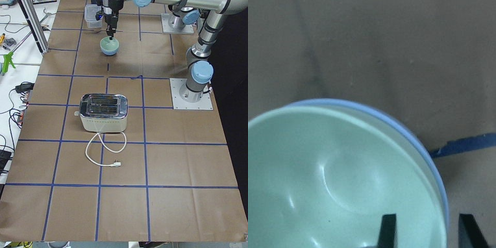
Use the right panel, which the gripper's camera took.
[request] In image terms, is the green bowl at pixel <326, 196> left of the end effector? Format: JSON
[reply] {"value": true}
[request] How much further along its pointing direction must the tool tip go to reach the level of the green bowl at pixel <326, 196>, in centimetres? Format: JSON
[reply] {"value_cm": 6.4}
